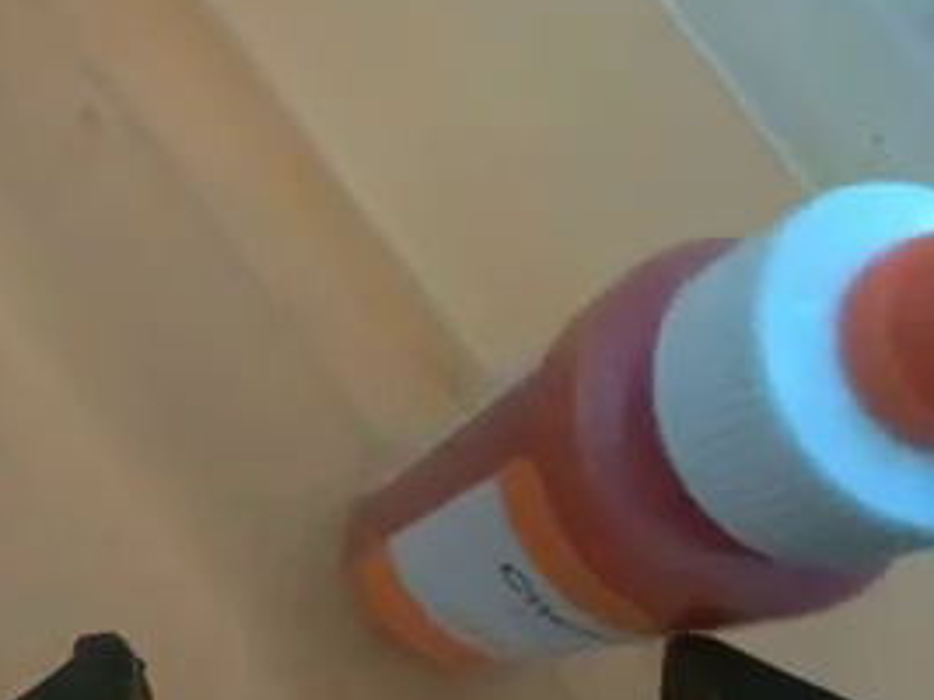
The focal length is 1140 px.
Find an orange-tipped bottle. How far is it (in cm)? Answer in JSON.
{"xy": [792, 418], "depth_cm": 7.9}
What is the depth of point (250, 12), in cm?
18.6
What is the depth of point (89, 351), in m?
0.17
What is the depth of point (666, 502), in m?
0.09
